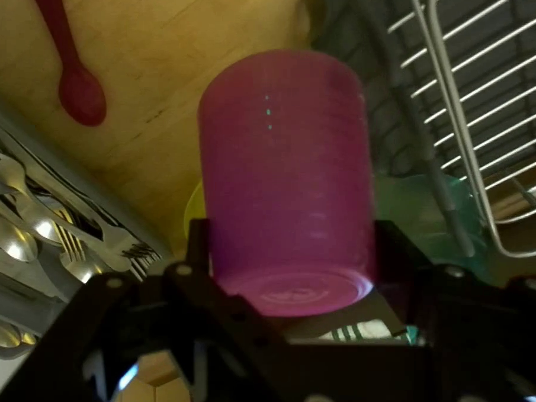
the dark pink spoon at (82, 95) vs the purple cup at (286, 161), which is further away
the dark pink spoon

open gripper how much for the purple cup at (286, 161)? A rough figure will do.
6 cm

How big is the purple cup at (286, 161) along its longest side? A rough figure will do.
10 cm

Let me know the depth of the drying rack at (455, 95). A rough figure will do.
23 cm

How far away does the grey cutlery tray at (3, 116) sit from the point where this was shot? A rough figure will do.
29 cm

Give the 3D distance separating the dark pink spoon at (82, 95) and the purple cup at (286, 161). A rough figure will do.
23 cm

